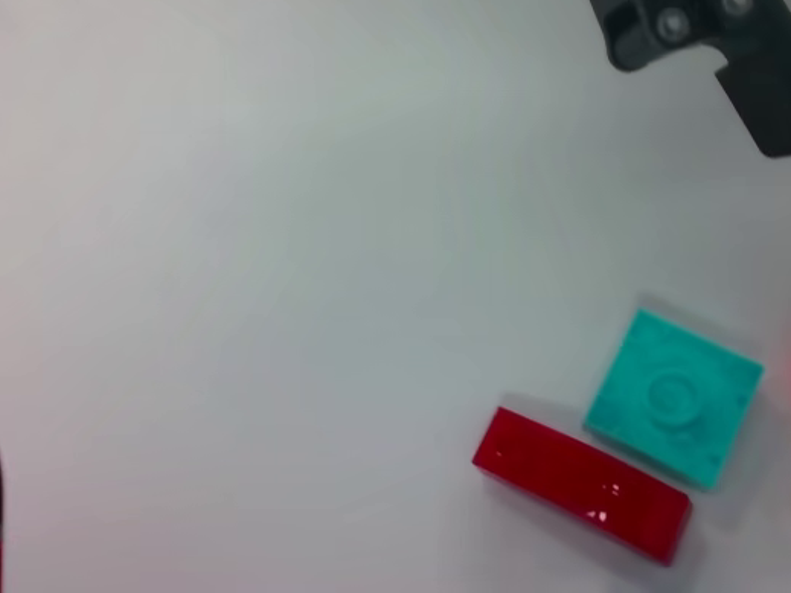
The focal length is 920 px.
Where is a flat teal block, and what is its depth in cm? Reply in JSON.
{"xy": [672, 395], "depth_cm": 21.5}
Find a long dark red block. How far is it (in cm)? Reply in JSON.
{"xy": [582, 482], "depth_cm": 21.0}
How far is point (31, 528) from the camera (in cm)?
22.6
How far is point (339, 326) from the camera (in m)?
0.239
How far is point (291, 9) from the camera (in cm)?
27.8
